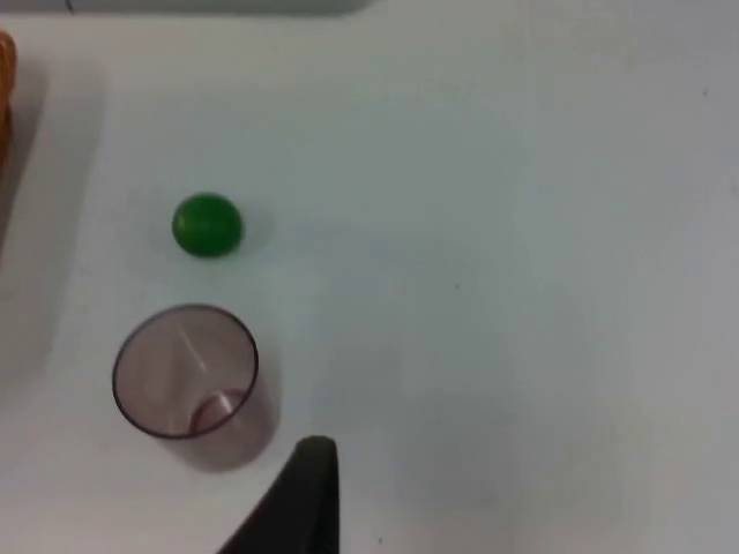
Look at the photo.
[request] The cup at (187,382) from the ball at (206,225), distance?
[reply] 4.2 inches.
[request] How broad is the ball at (206,225)?
[reply] 1.8 inches.
[request] Estimate the camera's range to the cup at (187,382).
[reply] 16.0 inches.
